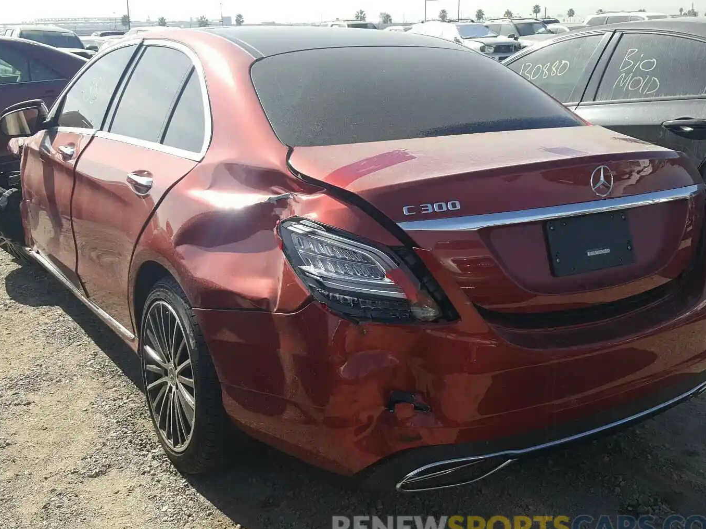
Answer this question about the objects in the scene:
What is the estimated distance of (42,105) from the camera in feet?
14.4

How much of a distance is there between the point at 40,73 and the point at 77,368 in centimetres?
540

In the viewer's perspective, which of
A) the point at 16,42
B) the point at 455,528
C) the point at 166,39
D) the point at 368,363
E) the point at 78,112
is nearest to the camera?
the point at 368,363

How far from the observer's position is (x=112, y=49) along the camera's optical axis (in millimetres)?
3837

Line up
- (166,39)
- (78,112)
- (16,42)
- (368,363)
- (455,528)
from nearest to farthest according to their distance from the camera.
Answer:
(368,363) < (455,528) < (166,39) < (78,112) < (16,42)

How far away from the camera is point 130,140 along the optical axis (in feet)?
10.6

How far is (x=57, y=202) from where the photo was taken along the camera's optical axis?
12.7ft

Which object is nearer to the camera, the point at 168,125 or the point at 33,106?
the point at 168,125

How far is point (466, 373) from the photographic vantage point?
6.64 feet

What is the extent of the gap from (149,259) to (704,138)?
3024 mm

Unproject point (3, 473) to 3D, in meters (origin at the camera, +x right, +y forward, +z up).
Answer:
(-1.35, 2.91, -0.81)

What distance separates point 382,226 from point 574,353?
658 millimetres

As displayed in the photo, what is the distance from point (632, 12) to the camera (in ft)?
106

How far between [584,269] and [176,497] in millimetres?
1647

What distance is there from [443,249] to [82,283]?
2.34m

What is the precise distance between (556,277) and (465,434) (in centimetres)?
51

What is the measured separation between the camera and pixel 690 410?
3.28m

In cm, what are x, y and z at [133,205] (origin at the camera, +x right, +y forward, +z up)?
(-86, 294, 23)

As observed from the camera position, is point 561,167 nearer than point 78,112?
Yes

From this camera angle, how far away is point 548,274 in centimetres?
213

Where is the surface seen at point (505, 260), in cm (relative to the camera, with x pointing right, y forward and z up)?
(42, 208, 1)

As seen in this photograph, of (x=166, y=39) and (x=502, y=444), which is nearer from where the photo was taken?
(x=502, y=444)

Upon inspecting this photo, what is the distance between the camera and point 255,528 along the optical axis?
2.56 m
